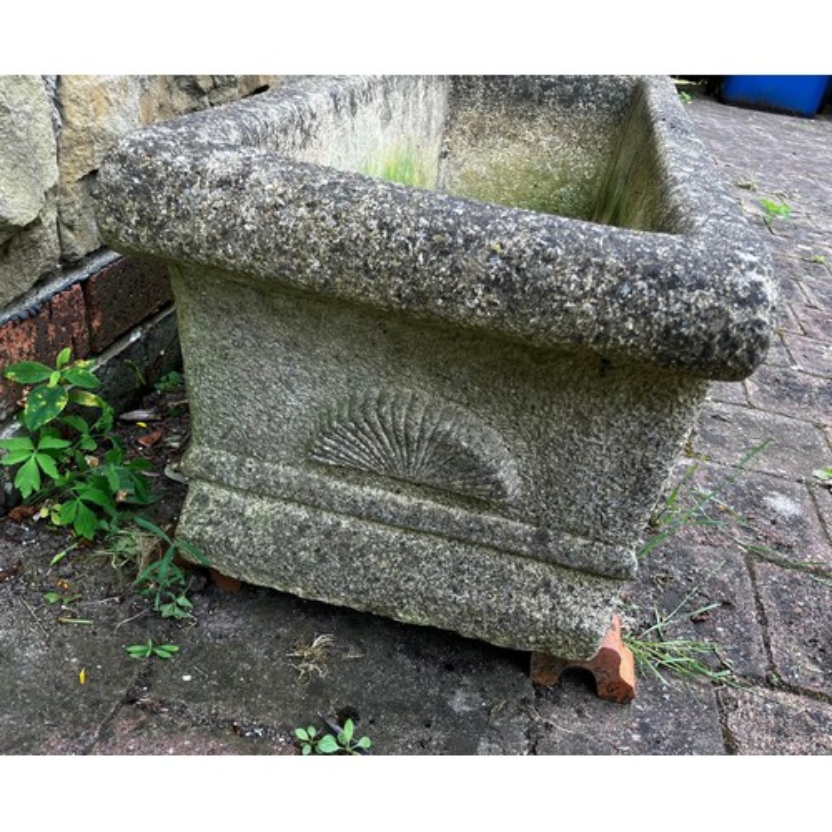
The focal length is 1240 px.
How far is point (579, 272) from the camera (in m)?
0.659
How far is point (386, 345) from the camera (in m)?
0.747
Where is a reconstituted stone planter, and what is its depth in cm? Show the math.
Position in the image: (443, 336)
Opposite edges: (108, 242), (742, 376)
Size in the image = sqrt((742 - 108)^2 + (376 - 242)^2) = 648 px
Real size ≈ 39.9 cm
Depth = focal length * real size / size in the image = 1240 * 39.9 / 648 = 76.4 cm
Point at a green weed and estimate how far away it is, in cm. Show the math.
Position in the image: (168, 574)
Opposite edges: (153, 523), (173, 618)
Size in the image = sqrt((173 - 153)^2 + (618 - 523)^2) = 97 px
Real size ≈ 6.7 cm
Depth = focal length * real size / size in the image = 1240 * 6.7 / 97 = 85.6 cm
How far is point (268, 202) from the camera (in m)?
0.685
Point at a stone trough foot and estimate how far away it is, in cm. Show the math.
Position in the image: (599, 666)
Opposite edges: (531, 668), (634, 668)
Size in the image = 634 - 531 = 103 px
Real size ≈ 6.8 cm
Depth = focal length * real size / size in the image = 1240 * 6.8 / 103 = 81.9 cm
